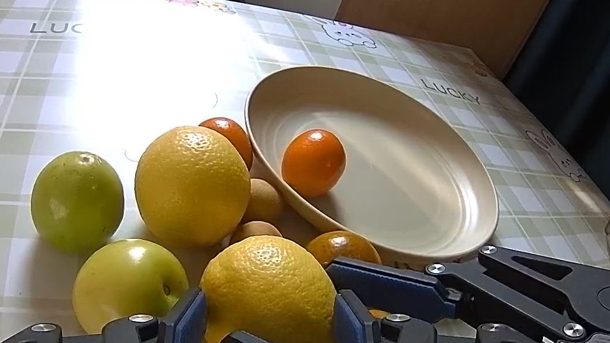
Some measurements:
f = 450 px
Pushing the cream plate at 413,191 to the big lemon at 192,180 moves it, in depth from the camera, closer
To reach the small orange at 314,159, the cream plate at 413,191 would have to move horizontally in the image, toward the left.
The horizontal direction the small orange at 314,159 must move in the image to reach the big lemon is left.
